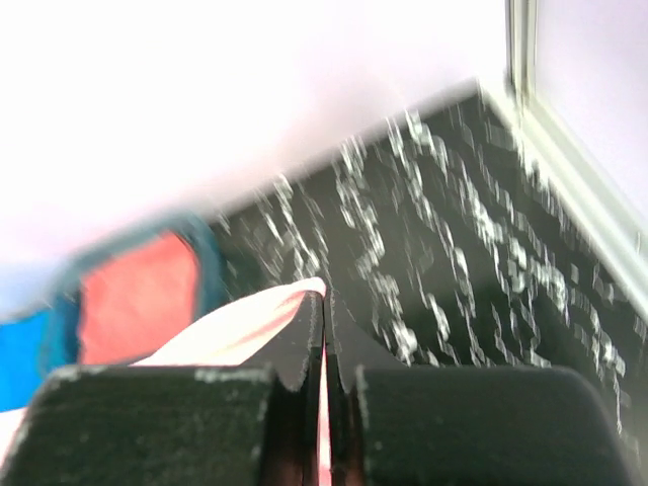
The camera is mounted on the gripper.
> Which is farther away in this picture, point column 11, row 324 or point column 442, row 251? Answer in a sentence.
As for point column 11, row 324 and point column 442, row 251, the farther away is point column 11, row 324.
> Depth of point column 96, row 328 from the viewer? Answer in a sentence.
Looking through the camera, point column 96, row 328 is about 734 mm away.
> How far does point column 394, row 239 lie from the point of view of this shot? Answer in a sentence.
Point column 394, row 239 appears at a camera distance of 602 mm.
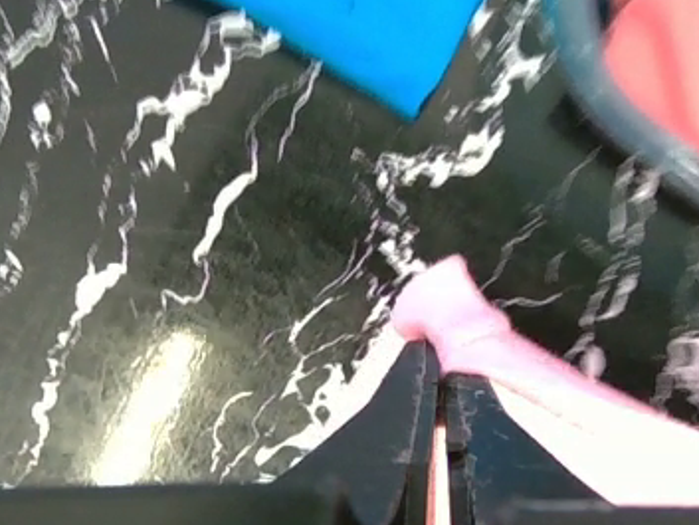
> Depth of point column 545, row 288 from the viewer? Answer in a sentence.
Looking through the camera, point column 545, row 288 is about 382 mm away.
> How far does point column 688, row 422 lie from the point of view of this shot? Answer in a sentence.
Point column 688, row 422 appears at a camera distance of 378 mm.
